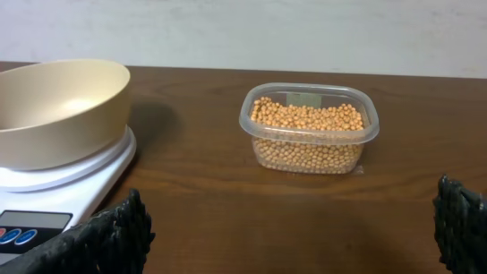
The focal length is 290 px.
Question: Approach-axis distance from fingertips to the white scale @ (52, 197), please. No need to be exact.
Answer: 15 centimetres

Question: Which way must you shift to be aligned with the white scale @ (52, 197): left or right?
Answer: left

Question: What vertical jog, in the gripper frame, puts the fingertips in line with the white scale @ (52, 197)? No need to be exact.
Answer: down by 12 centimetres

